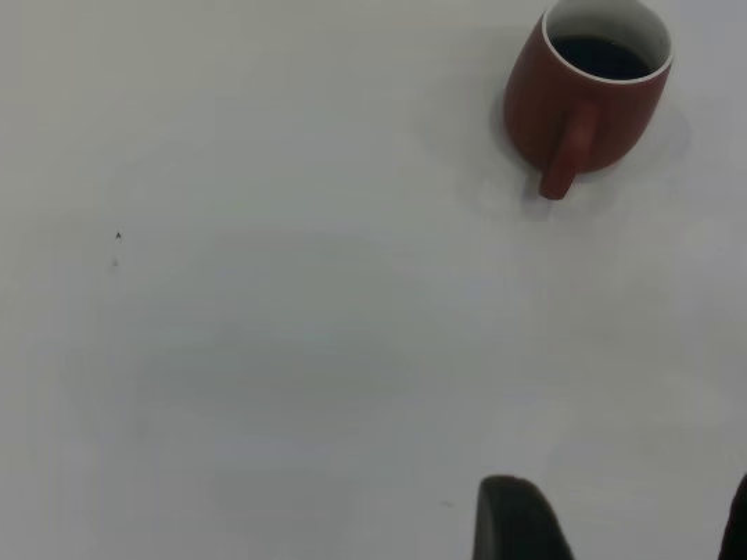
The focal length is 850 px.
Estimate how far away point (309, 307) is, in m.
0.53
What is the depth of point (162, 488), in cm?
47.7
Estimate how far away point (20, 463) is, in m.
0.48
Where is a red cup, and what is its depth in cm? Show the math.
Location: (573, 121)
Edges: (517, 62), (645, 126)
Size in the image = √((645 − 517)² + (126 − 62)²) = 143 px
True size ≈ 8.8 cm
Distance from the camera = focal length × true size / size in the image = 850 × 8.8 / 143 = 52.3 cm
